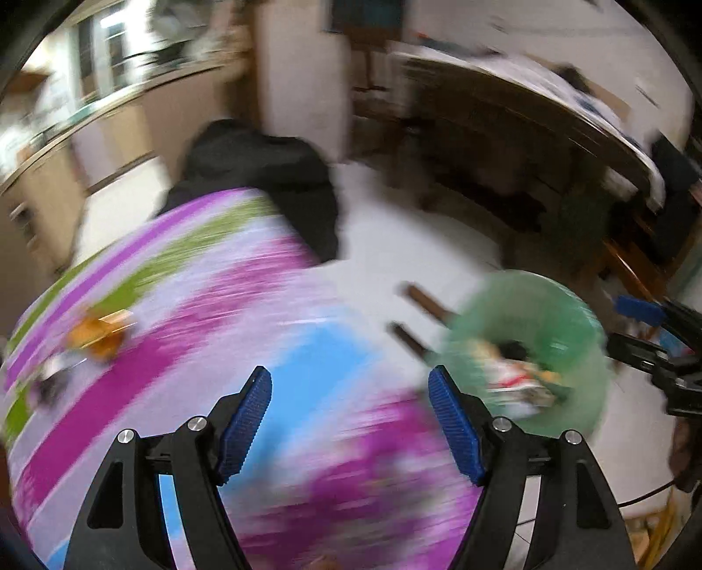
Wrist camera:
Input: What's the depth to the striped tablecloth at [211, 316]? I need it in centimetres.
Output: 23.5 centimetres
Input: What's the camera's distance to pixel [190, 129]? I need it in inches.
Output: 41.3 inches
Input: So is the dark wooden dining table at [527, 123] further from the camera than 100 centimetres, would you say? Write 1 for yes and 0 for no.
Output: 0
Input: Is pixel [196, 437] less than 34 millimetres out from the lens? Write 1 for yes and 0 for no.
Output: 0
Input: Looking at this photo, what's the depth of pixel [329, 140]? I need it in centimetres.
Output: 143.1 centimetres
